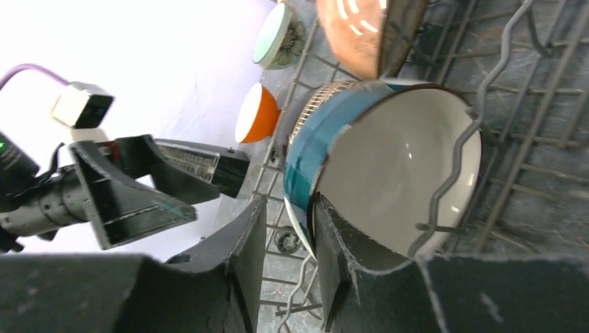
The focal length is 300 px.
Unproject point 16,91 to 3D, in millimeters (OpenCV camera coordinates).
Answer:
(-607, -168, 653)

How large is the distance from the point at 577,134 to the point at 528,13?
0.289 feet

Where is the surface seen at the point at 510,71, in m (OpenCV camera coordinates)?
(0.143, -0.063, 0.196)

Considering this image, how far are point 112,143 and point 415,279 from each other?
0.368m

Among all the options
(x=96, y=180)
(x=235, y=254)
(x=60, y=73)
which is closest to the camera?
(x=235, y=254)

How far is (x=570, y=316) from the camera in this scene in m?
0.030

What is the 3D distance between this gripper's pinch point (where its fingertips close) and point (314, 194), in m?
0.018

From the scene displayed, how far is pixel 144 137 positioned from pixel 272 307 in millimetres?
269

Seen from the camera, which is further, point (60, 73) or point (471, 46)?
point (60, 73)

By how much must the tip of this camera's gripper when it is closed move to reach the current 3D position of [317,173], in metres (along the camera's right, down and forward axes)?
(0.012, -0.014, -0.015)

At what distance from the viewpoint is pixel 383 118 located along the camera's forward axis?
0.572 feet

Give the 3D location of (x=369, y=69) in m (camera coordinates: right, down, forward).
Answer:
(0.054, -0.070, 0.213)

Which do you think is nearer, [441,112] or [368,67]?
[441,112]

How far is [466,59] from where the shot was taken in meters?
0.229

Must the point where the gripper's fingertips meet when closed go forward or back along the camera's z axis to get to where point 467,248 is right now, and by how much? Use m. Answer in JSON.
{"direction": "forward", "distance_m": 0.038}

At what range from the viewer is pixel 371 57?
201 millimetres

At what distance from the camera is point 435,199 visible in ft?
0.602

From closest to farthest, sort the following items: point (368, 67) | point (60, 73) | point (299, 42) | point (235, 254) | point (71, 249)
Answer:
point (235, 254)
point (368, 67)
point (299, 42)
point (60, 73)
point (71, 249)

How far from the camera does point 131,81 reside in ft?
2.416

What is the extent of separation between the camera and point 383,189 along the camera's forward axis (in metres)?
0.190

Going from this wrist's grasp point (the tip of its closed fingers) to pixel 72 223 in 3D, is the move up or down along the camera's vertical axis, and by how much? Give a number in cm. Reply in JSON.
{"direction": "down", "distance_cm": 4.2}

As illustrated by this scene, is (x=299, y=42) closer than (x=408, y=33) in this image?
No

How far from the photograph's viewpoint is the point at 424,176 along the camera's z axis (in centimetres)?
18.7

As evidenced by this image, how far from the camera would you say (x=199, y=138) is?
0.817 metres

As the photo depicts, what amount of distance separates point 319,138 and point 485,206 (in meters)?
0.122

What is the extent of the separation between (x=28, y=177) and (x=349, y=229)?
345 millimetres

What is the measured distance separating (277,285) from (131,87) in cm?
62.4
